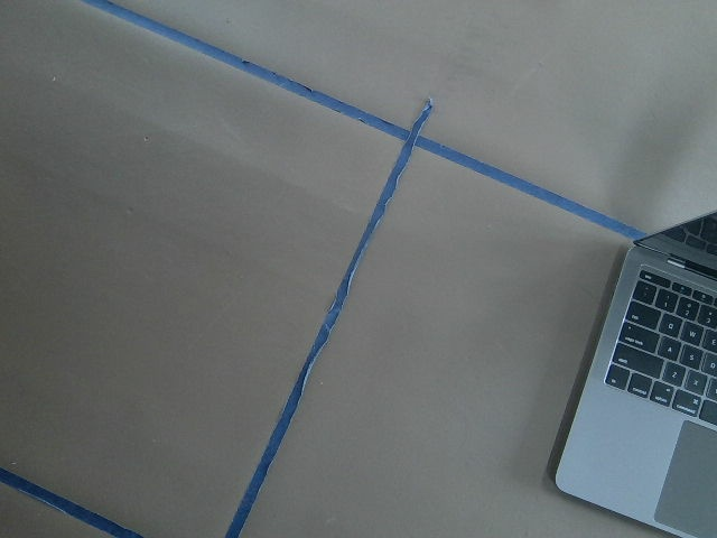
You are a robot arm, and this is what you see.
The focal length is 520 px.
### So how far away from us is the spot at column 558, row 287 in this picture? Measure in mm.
Estimated at 442mm.

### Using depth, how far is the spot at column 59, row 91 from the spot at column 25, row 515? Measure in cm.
Around 35.6cm, point to point.

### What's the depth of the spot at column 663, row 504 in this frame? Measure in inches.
16.4in or so.

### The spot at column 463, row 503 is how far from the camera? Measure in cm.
Approximately 42.0cm.

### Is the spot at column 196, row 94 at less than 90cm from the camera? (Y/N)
Y

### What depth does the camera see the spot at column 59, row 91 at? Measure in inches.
It's about 18.0in away.

